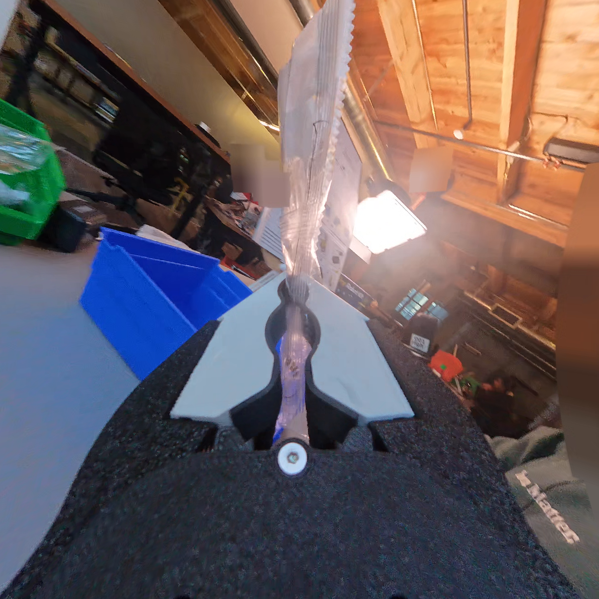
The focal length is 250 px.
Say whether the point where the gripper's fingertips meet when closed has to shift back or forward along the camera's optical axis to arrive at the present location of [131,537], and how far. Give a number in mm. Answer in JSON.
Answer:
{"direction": "back", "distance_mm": 111}

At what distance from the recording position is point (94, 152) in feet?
6.289

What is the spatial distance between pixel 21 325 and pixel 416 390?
345 millimetres

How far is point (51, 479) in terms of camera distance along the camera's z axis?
0.564ft

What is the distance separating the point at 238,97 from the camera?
3497 mm

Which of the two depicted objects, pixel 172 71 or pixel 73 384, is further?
pixel 172 71

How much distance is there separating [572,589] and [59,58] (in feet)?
20.883

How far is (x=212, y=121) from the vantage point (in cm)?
335.0

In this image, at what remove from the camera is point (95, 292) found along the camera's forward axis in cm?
29.4

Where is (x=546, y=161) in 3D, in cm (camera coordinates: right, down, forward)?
(243.9, -136.3, 248.2)

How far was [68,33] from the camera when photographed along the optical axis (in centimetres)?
110.5

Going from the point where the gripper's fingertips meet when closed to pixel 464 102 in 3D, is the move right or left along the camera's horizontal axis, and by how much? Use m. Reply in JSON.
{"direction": "right", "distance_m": 2.033}

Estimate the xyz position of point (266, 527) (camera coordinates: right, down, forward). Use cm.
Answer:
(-0.6, 3.9, 4.3)

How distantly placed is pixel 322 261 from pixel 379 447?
62.1 cm

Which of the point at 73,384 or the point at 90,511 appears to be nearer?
the point at 90,511

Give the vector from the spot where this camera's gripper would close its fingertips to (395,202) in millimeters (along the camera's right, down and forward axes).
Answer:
(323, -311, 693)

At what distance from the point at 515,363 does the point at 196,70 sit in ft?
22.886

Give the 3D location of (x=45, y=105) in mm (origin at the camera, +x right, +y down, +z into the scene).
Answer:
(-3497, -2673, 3458)

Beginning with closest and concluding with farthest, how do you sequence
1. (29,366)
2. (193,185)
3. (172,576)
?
(172,576) → (29,366) → (193,185)

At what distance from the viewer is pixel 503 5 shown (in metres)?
2.106

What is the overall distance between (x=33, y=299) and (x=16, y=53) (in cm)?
440.5

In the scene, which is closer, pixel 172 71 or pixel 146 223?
pixel 146 223

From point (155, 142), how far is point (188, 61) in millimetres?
1722

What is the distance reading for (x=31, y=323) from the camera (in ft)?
0.820

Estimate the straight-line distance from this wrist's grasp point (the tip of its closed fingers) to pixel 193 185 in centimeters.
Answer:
251.4

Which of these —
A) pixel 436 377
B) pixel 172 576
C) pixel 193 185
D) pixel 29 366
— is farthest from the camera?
pixel 193 185

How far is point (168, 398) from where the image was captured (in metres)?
0.068
